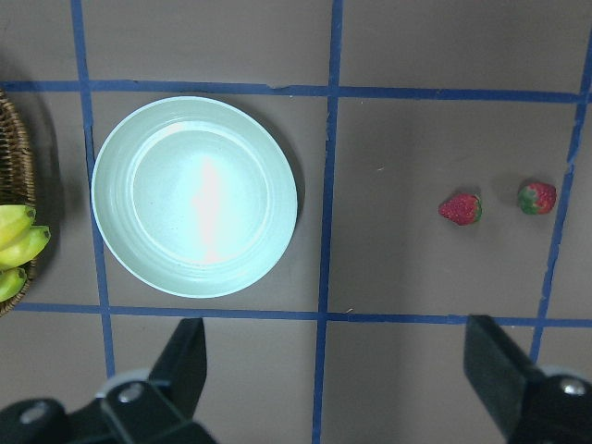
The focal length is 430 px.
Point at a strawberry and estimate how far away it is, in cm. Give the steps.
Pixel: (463, 208)
Endpoints: (438, 209), (481, 209)
Size in the image = 481 - 438 = 43 px
Physical size ~ 3.9 cm
Distance from the camera = focal length * physical size / size in the image = 430 * 3.9 / 43 = 39.0 cm
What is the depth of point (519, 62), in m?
0.402
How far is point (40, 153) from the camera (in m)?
0.428
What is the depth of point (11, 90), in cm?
41.3
